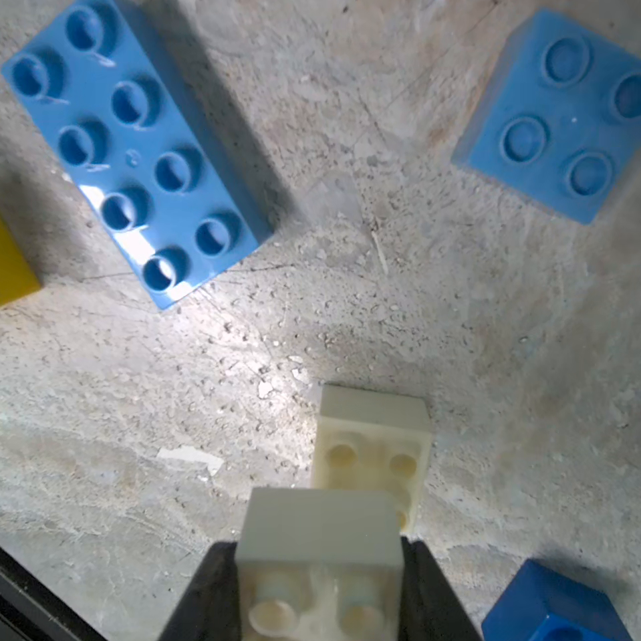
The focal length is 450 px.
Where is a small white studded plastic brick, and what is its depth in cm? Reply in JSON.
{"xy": [319, 548], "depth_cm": 8.0}
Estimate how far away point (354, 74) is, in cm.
11.3
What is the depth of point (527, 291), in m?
0.13
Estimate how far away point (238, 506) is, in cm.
15.6
